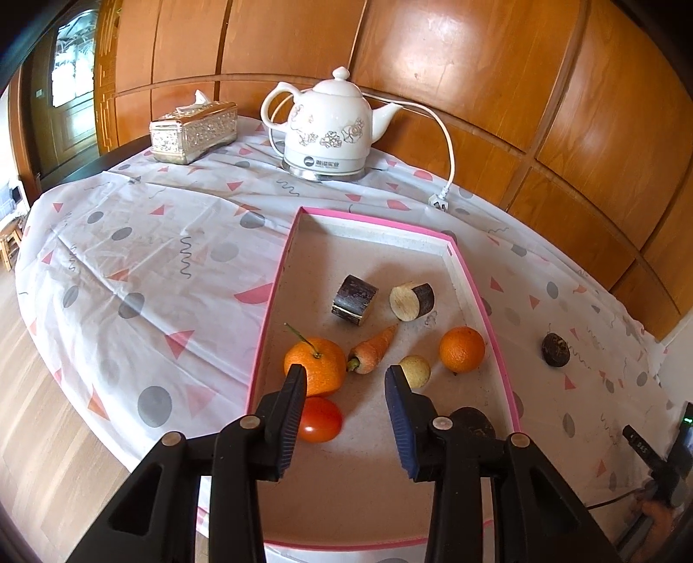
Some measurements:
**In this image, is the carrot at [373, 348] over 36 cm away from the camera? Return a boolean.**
False

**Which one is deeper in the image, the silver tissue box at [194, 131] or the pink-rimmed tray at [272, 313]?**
The silver tissue box.

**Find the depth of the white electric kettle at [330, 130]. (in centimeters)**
33.6 cm.

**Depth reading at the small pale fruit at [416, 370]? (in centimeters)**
17.8 cm.

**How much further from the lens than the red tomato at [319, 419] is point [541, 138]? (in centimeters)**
17.8 cm.

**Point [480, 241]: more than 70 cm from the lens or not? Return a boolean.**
False

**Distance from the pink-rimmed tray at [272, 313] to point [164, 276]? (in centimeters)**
12.8 cm.

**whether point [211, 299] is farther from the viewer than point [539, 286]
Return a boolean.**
False

